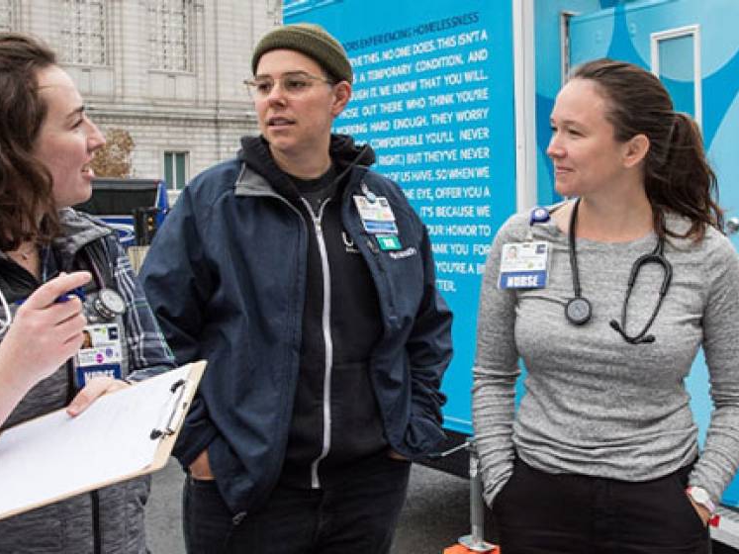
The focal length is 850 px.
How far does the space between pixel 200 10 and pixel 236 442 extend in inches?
1882

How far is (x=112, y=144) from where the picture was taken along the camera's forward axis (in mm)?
40132

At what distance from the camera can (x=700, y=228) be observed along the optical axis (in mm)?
2136

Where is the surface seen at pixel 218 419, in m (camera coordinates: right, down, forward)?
(-0.39, 0.36, 2.17)

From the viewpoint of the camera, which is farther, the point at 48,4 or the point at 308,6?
the point at 48,4

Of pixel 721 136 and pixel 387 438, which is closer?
pixel 387 438

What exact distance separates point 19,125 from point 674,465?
5.30ft

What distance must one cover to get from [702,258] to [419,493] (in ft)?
12.1

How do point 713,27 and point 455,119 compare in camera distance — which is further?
point 455,119

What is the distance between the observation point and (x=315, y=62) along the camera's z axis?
234 centimetres

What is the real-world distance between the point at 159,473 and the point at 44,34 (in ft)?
137

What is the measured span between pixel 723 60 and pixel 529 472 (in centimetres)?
193

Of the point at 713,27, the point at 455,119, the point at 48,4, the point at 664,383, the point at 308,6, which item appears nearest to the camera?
the point at 664,383

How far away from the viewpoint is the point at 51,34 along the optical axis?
42.5m

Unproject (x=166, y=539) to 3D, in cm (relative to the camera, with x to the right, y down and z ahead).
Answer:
(-113, 147, 478)

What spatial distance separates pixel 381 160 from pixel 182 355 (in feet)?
7.47

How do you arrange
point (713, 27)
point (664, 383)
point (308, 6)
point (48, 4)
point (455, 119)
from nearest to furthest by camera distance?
point (664, 383) → point (713, 27) → point (455, 119) → point (308, 6) → point (48, 4)

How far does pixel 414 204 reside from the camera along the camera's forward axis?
406 cm

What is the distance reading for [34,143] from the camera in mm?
1617

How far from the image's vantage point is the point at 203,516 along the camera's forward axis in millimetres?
2220

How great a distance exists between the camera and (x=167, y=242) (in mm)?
2225

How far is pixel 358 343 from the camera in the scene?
7.42 ft

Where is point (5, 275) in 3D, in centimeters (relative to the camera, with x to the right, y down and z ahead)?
(-67, 0, 157)
